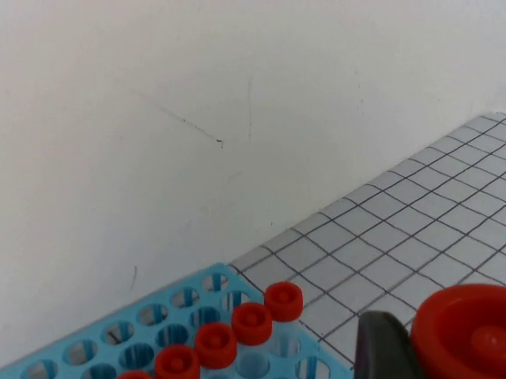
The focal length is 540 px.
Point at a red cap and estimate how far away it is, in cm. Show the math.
Pixel: (177, 363)
Edges: (154, 369), (199, 369)
Size in the image = 199 - 154 = 45 px
True size ≈ 2.8 cm
Depth = focal length × true size / size in the image = 540 × 2.8 / 45 = 33.6 cm
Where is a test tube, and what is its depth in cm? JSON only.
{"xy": [214, 340], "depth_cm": 36.6}
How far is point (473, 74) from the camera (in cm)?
75.9
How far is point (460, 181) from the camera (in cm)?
72.8
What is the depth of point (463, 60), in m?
0.723
